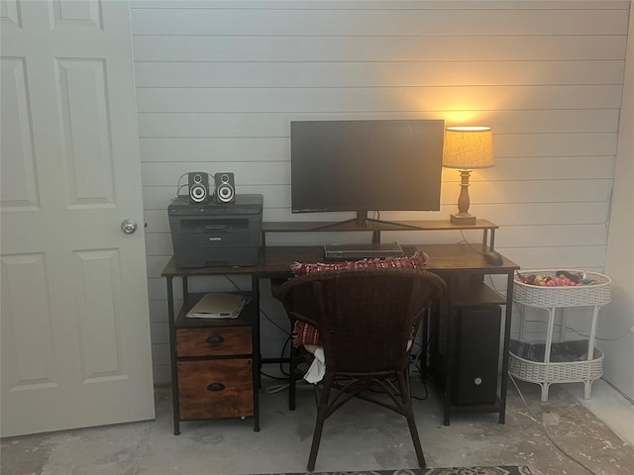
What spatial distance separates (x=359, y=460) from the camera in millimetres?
2518

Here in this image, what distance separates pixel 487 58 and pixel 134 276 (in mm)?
1956

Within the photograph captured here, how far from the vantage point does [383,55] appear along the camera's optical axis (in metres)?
2.94

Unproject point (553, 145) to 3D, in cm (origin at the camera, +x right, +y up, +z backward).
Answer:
(119, 46, -311)

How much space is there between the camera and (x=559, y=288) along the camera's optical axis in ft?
9.48

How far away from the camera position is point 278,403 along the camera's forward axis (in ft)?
9.84

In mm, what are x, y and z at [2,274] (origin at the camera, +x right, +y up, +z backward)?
(-1304, -154, -2551)

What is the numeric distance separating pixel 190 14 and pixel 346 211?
1157 millimetres

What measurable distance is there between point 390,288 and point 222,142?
1.21 metres

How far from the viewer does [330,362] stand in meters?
2.39

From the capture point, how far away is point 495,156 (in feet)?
10.2

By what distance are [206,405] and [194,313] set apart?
1.32ft

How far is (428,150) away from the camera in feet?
9.44

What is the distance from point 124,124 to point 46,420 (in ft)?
4.42

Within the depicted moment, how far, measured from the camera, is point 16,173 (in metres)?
2.49

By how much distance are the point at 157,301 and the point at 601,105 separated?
2.44 meters

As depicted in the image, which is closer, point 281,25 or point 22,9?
point 22,9

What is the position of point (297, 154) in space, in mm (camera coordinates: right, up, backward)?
(-89, 382, -2846)

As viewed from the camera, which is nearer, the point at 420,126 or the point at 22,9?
the point at 22,9

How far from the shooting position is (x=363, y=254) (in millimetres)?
2727

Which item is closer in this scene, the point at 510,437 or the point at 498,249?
the point at 510,437
